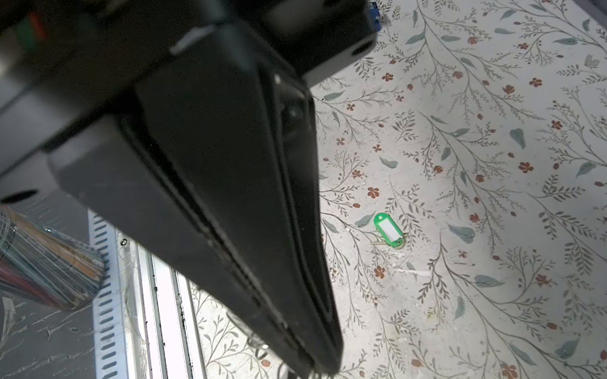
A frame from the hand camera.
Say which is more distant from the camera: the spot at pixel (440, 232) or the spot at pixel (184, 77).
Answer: the spot at pixel (440, 232)
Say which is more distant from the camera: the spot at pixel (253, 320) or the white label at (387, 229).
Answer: the white label at (387, 229)
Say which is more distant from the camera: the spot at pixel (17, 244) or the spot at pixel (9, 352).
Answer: the spot at pixel (9, 352)
